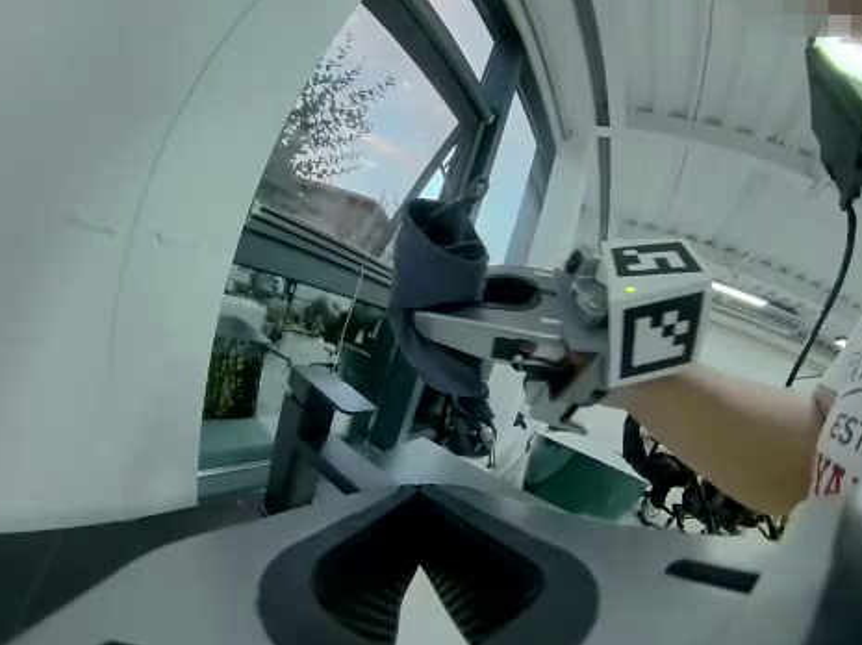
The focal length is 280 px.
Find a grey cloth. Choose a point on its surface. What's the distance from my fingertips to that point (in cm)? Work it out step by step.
Where the fingertips would meet: pixel (434, 478), depth ≈ 11.0 cm
Grey cloth: pixel (442, 262), depth ≈ 15.5 cm
Ahead = object depth − fingertip depth = 15.5 − 11.0 = 4.5 cm
Right of the fingertips ≈ 0.7 cm
Down from the fingertips ≈ -10.4 cm
Total distance = √(ahead² + right² + down²) = √(4.5² + 0.7² + (-10.4)²) = 11.4 cm
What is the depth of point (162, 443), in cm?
22.1
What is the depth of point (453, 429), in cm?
148.7
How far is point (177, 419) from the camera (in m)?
0.231
